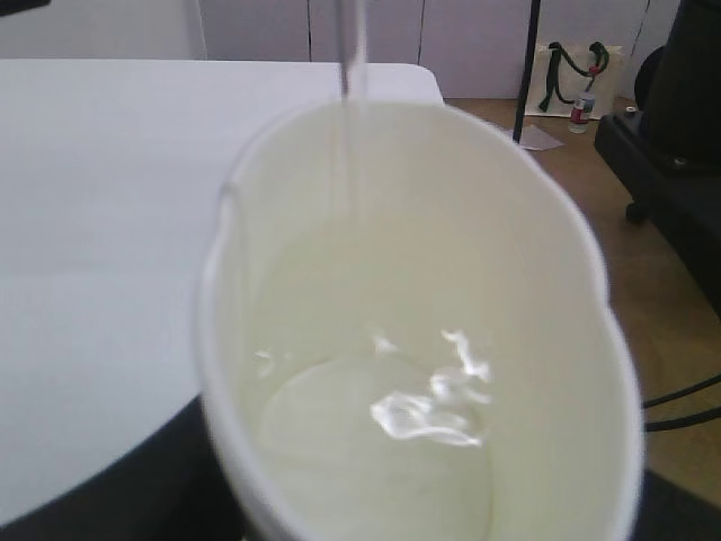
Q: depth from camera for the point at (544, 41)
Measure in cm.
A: Estimated at 200.2 centimeters.
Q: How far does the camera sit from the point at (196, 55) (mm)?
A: Approximately 1842 millimeters.
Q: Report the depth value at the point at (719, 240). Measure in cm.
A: Close to 27.2 centimeters.
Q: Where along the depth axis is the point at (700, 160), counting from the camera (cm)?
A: I'd say 31.8 centimeters.
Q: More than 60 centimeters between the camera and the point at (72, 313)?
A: Nope
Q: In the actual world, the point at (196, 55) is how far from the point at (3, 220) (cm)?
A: About 167.7 centimeters, straight-line.
